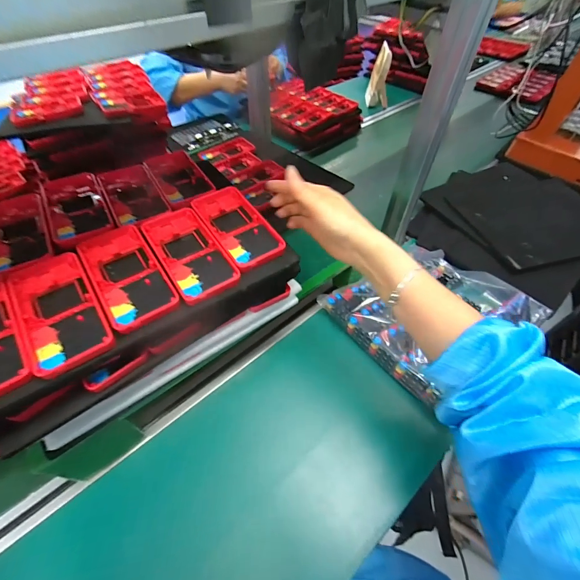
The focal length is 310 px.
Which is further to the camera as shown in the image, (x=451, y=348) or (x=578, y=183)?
(x=578, y=183)

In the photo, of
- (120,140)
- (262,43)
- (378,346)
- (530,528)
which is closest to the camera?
(530,528)

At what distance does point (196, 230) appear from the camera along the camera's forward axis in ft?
1.206

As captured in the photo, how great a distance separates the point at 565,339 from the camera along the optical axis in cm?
81.5

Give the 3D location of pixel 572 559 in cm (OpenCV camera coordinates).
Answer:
(17.7, 16.9, 19.5)

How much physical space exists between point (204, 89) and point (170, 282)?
1.016 meters

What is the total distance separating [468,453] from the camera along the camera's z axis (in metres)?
0.302

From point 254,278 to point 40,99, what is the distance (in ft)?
2.362

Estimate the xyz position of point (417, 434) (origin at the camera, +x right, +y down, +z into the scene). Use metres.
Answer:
(0.223, 0.253, 0.545)

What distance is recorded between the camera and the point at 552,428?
0.256 metres

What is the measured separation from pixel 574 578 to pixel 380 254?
0.273m

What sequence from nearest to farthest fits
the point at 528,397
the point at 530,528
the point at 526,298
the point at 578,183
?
the point at 530,528 → the point at 528,397 → the point at 526,298 → the point at 578,183

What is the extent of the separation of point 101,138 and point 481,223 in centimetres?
85.5

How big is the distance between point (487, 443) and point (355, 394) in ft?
1.062

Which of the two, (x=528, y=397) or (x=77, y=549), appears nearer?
(x=528, y=397)

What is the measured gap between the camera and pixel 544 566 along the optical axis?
0.208m

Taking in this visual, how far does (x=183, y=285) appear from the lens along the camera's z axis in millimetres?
314

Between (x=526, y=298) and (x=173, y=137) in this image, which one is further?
(x=173, y=137)

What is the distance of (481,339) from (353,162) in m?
0.838

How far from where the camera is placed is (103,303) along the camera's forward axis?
0.959 feet

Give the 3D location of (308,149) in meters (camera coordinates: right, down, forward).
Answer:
(0.059, -0.444, 0.980)

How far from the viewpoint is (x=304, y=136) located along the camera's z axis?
961mm

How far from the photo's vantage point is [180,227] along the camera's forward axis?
36.2cm
